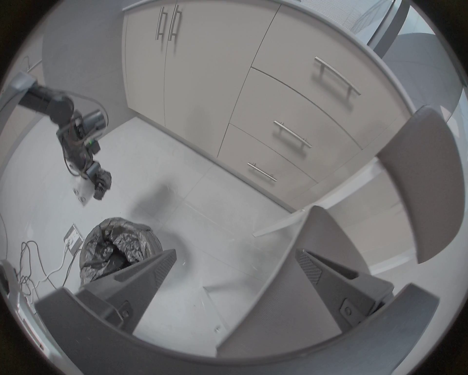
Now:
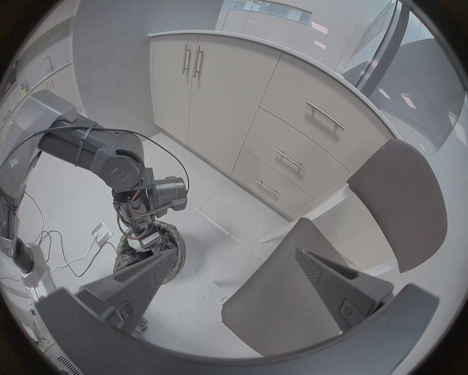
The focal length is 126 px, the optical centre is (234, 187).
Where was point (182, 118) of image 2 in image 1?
[156, 94]
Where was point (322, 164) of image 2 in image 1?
[330, 139]
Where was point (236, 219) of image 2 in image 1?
[226, 211]
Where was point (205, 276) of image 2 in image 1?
[194, 282]
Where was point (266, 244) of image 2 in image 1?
[262, 237]
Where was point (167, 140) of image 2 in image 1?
[143, 124]
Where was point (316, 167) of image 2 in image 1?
[322, 143]
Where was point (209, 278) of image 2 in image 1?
[199, 283]
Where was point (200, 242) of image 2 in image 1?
[184, 241]
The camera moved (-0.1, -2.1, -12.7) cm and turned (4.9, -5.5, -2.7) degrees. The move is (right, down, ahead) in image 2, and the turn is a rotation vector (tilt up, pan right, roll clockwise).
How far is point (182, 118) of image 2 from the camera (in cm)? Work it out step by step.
Match in image 1: (156, 94)
Lens distortion: too large to triangulate
Estimated depth ≈ 69.9 cm
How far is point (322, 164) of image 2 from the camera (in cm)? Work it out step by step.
Match in image 1: (330, 139)
Lens distortion: too large to triangulate
Estimated depth ≈ 44.7 cm
